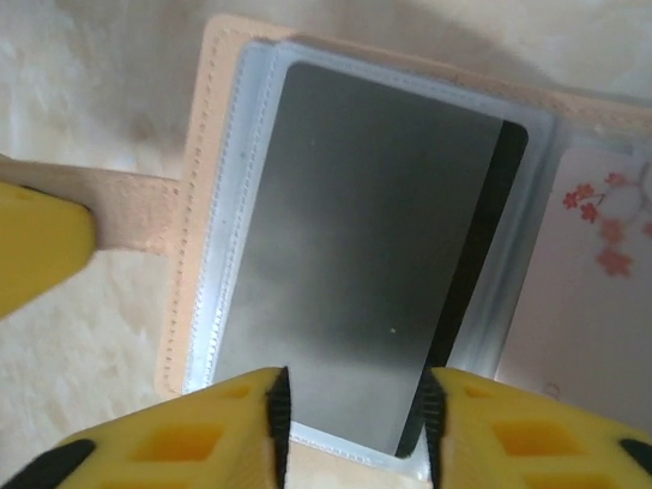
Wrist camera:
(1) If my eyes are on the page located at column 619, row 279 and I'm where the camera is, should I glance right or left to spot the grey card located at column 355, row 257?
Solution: Left.
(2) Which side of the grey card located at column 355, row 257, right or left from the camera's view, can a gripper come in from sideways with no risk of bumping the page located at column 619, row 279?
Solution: Left.
